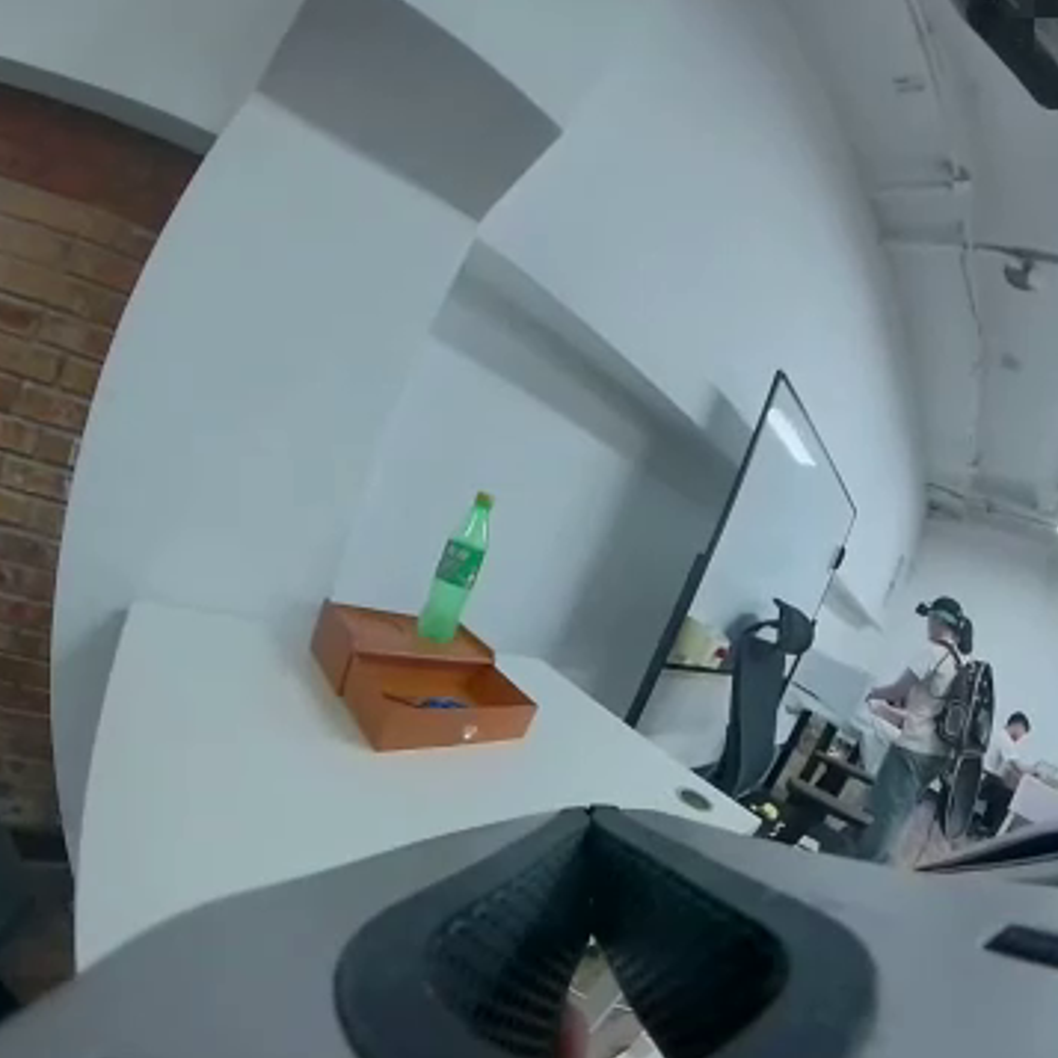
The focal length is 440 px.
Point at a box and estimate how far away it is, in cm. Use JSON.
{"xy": [371, 656], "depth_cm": 53.7}
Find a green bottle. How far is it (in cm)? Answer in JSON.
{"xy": [463, 555], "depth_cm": 64.2}
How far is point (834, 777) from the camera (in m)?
1.416
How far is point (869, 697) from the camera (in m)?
2.192
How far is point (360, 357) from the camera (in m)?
0.567
